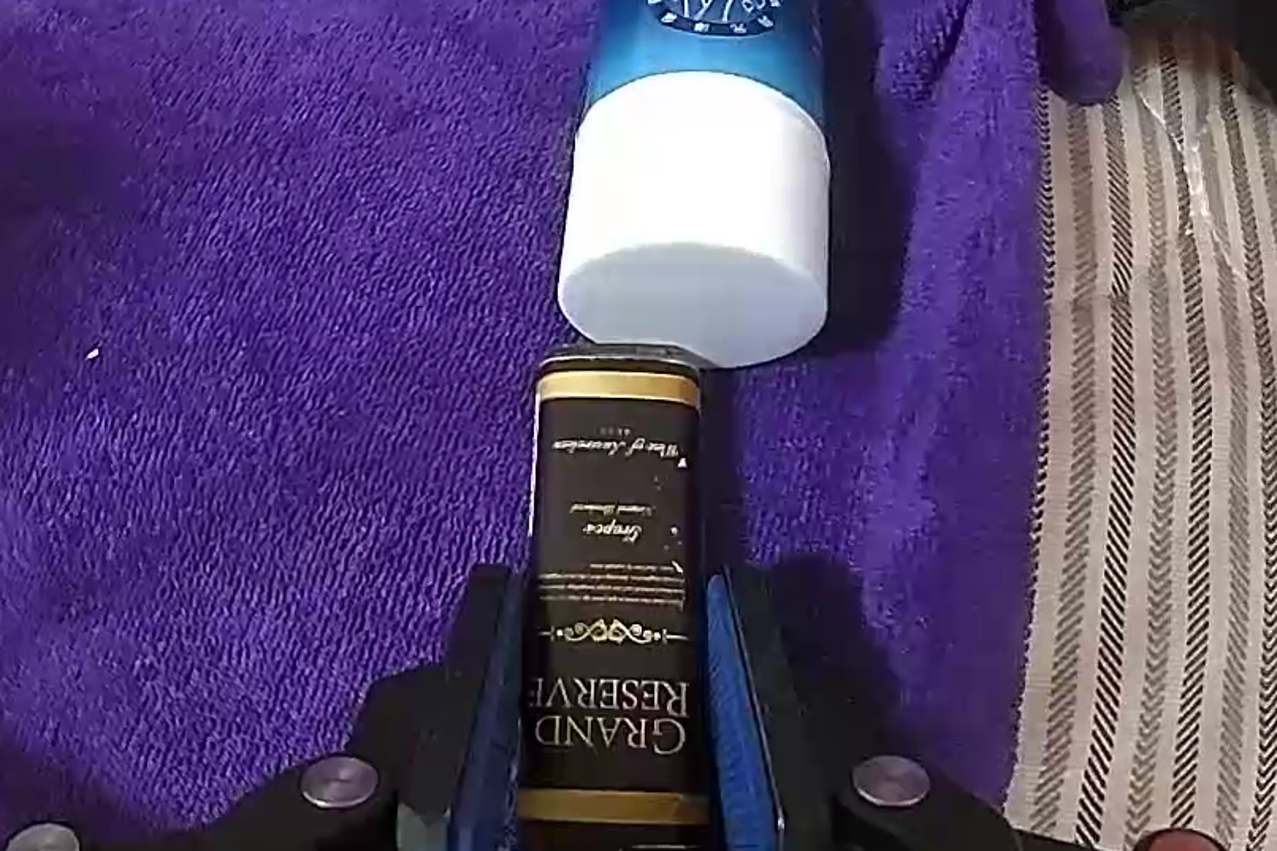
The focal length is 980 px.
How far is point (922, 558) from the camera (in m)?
0.11
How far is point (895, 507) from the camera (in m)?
0.12
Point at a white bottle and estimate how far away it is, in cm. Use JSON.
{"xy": [704, 160], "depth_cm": 12.0}
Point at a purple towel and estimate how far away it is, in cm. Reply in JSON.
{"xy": [26, 433], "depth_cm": 13.9}
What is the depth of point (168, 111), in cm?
16.7
